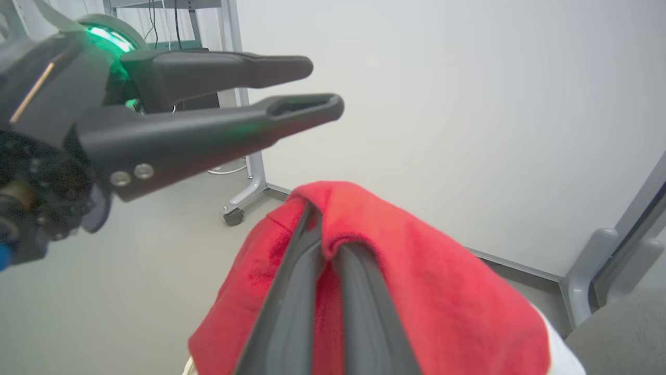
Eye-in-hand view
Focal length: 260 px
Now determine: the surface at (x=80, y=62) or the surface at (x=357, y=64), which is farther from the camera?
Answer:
the surface at (x=357, y=64)
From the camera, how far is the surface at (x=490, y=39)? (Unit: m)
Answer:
approx. 0.465 metres
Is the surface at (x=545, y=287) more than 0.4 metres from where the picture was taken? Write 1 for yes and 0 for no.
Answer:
1
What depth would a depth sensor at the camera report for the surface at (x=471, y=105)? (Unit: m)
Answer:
approx. 0.530 metres
